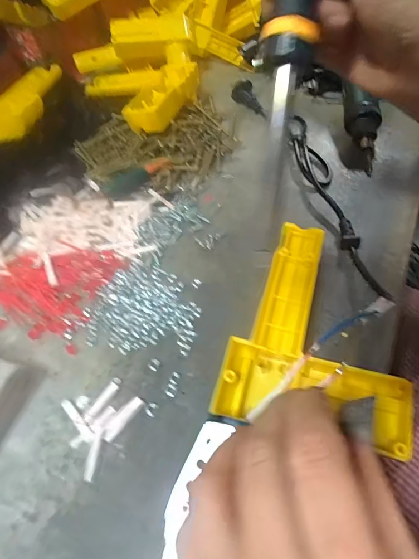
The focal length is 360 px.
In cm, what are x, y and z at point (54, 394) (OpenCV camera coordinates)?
(-10.3, 7.4, 27.8)

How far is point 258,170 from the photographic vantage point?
37.1 centimetres

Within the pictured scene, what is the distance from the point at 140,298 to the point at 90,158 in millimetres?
194

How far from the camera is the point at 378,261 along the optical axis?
0.990 ft

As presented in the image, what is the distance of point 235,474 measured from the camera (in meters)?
0.131

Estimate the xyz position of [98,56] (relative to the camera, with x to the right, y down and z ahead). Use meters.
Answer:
(-0.157, -0.320, 0.486)

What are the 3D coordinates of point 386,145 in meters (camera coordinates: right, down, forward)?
(0.204, -0.155, 0.367)

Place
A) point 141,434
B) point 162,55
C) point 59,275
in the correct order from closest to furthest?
1. point 141,434
2. point 59,275
3. point 162,55

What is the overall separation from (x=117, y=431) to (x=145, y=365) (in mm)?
43

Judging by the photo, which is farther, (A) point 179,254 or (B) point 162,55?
(B) point 162,55

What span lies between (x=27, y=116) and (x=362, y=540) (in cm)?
43.1

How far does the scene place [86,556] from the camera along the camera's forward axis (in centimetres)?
22.7

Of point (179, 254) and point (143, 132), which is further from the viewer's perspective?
point (143, 132)

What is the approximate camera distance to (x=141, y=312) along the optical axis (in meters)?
0.299

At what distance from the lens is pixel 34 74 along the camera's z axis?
0.445 m

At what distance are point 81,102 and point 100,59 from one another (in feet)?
0.345

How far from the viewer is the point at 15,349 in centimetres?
29.9

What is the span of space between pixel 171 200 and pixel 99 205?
2.80 inches

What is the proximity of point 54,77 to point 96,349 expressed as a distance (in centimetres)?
35.3

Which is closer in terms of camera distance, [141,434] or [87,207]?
[141,434]

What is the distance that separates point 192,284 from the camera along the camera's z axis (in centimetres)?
30.8

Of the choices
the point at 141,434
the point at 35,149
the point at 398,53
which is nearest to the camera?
the point at 398,53

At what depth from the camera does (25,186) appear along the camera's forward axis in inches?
15.36
